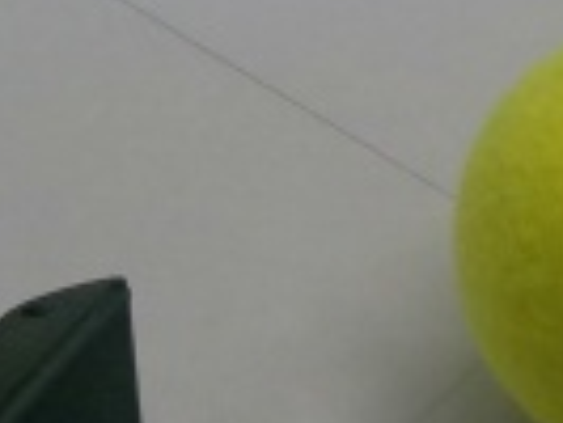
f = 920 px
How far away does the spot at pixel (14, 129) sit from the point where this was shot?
Its depth is about 22.8 cm.
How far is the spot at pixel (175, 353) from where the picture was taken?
Around 17.1 cm.
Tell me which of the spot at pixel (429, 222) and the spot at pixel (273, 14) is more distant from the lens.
The spot at pixel (273, 14), by depth.
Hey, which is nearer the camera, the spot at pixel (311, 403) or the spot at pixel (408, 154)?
The spot at pixel (311, 403) sits closer.
